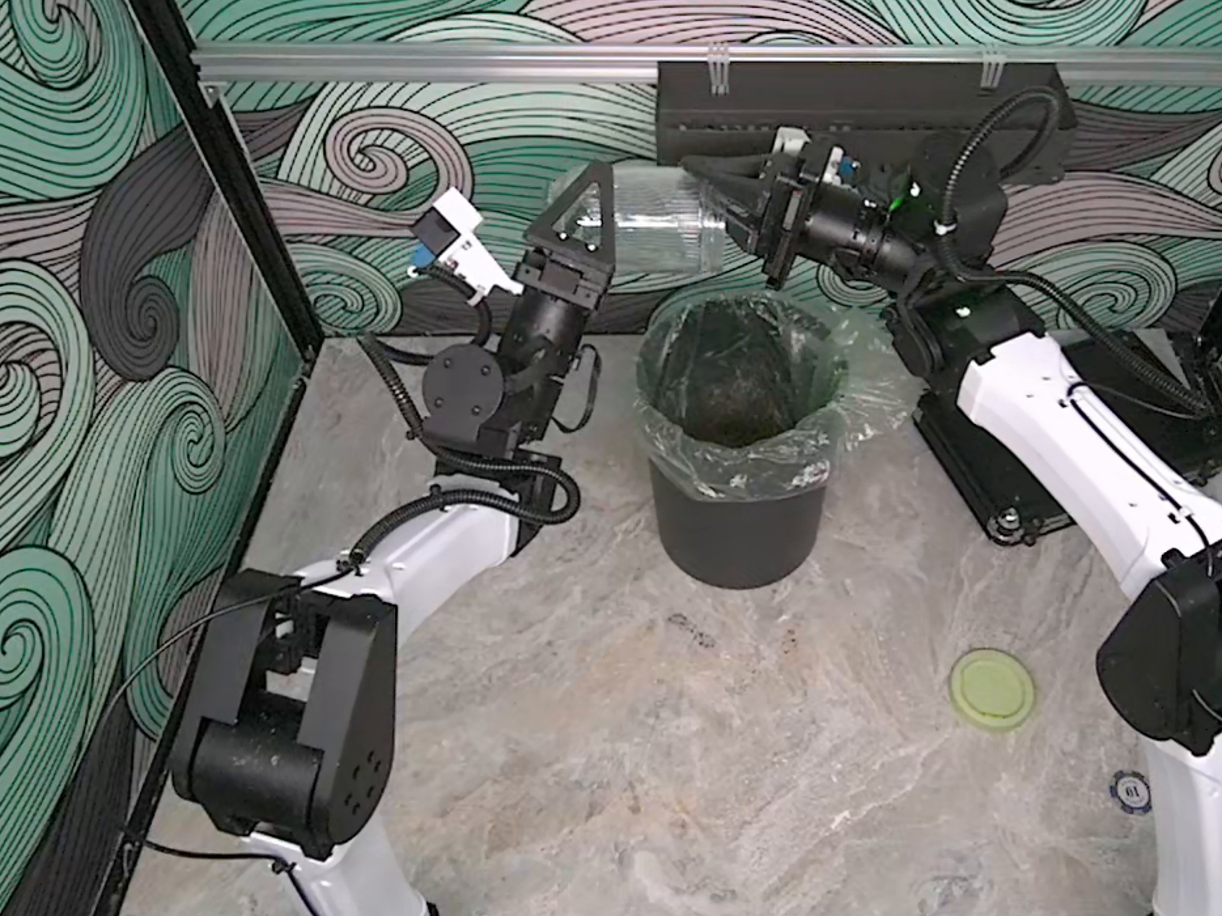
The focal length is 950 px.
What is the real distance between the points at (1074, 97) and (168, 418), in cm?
100.4
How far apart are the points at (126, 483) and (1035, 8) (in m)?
0.997
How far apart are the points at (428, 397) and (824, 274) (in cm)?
68.9
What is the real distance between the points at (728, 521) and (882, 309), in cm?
45.2
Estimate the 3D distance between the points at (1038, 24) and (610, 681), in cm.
78.5
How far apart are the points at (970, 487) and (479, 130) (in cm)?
67.0
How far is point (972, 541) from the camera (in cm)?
104.1
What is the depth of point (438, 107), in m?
1.035
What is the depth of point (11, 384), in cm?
75.9
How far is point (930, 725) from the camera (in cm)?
91.0
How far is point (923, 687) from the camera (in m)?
0.930
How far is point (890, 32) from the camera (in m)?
0.965
